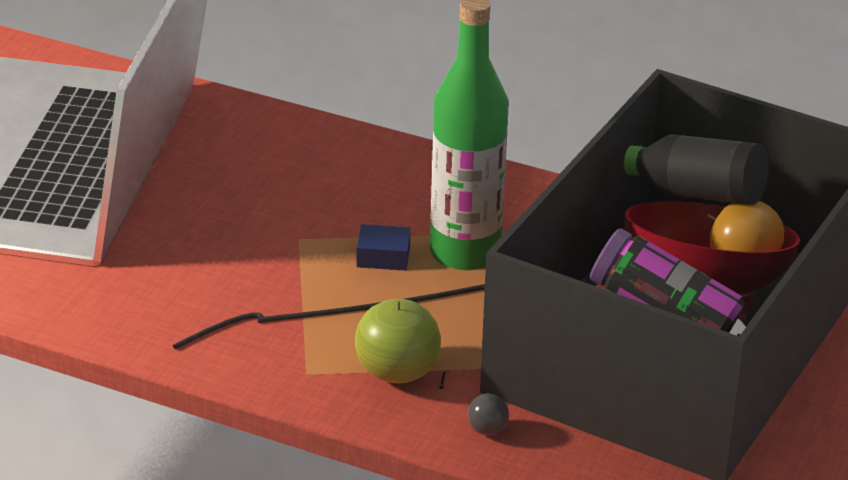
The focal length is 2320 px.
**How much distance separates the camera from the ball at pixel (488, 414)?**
Roughly 7.2 feet

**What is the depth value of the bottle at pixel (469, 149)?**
Roughly 7.7 feet

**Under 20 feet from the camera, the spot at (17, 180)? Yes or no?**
Yes

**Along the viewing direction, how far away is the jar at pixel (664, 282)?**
Roughly 7.0 feet

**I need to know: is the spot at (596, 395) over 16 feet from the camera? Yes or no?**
No

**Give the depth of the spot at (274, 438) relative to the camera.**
Roughly 7.4 feet

